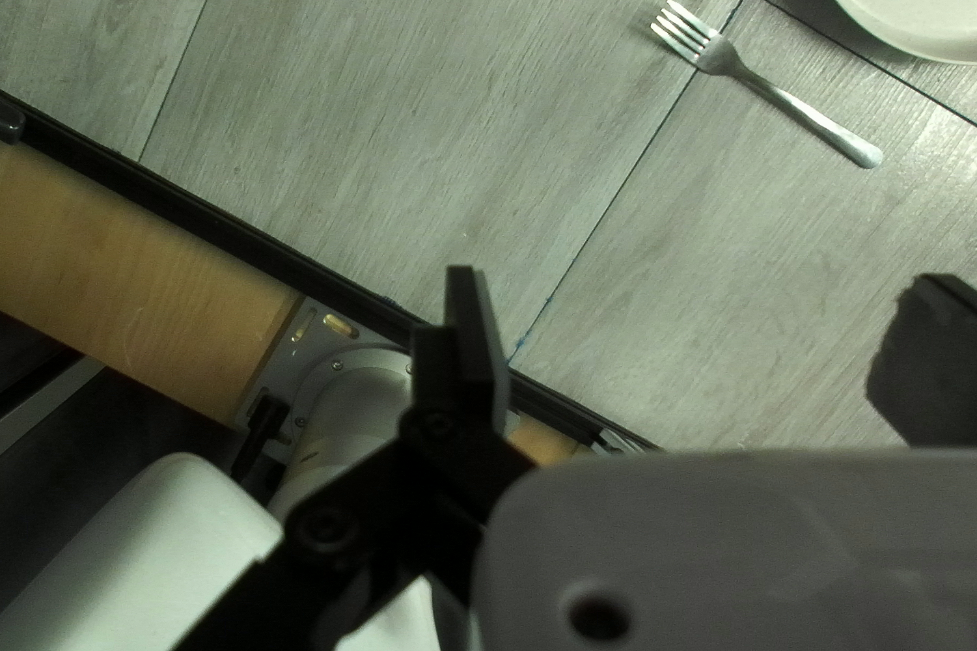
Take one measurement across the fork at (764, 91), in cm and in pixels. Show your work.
Physical size ≈ 17.6 cm
Edge pixels: (658, 14), (869, 168)
Size in the image = sqrt((869 - 658)^2 + (168 - 14)^2) = 261 px
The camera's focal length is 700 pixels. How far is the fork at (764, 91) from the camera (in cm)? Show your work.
Depth = focal length * physical size / size in the image = 700 * 17.6 / 261 = 47.2 cm
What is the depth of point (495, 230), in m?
0.50
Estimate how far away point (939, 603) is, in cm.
6.5
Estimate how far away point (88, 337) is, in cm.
55.0
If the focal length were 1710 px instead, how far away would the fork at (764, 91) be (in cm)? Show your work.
Depth = focal length * physical size / size in the image = 1710 * 17.6 / 261 = 115.3 cm
